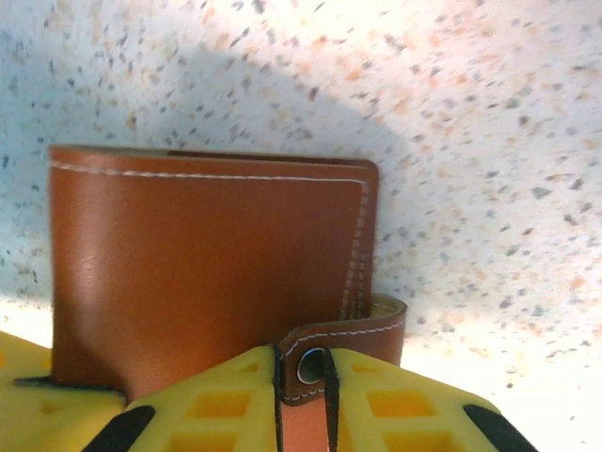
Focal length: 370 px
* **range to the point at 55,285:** 3 inches.
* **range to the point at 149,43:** 4 inches.
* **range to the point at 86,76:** 4 inches.
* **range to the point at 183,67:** 4 inches.
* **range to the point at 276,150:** 4 inches.
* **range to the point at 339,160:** 4 inches.
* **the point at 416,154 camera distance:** 4 inches.
